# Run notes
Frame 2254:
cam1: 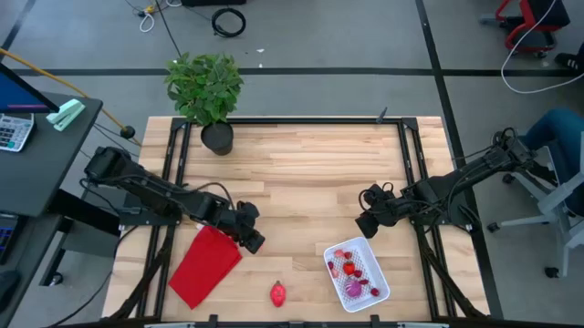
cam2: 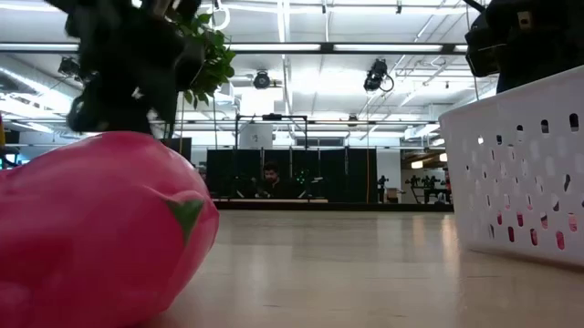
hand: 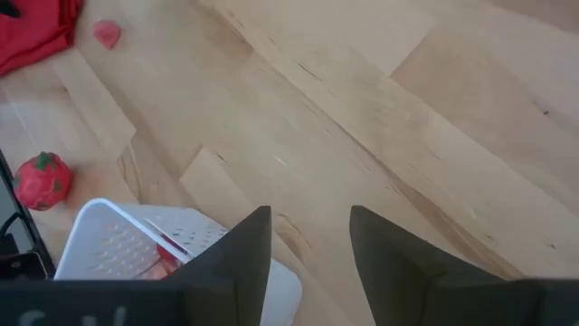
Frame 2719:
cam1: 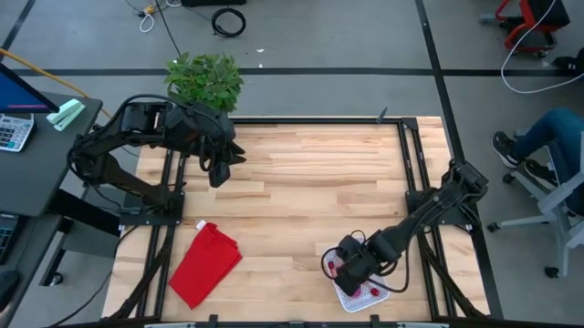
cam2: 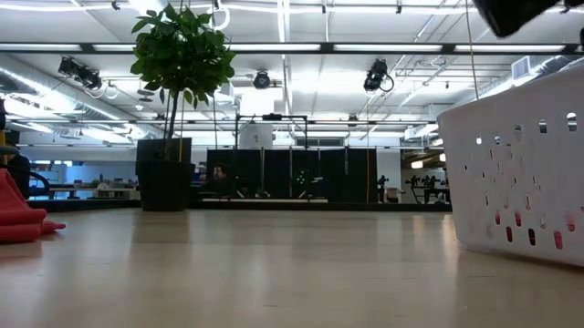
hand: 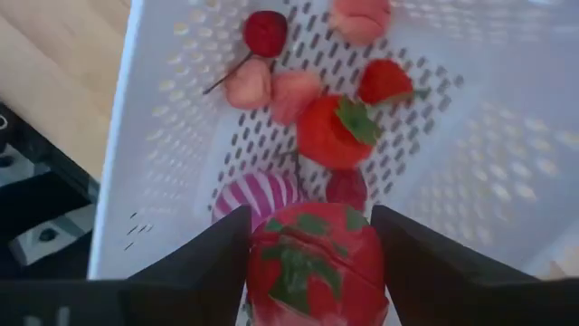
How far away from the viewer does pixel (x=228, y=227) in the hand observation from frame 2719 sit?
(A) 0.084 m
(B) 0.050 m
A
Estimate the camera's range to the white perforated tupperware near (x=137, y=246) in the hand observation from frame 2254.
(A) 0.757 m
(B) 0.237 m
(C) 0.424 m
B
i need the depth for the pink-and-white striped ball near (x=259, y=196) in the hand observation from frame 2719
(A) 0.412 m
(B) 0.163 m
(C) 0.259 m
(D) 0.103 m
B
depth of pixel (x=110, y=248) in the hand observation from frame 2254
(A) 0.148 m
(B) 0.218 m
B
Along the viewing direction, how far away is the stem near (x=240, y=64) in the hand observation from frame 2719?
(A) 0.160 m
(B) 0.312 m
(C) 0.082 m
A
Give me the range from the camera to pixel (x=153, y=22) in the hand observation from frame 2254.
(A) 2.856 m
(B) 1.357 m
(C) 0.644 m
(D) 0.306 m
D
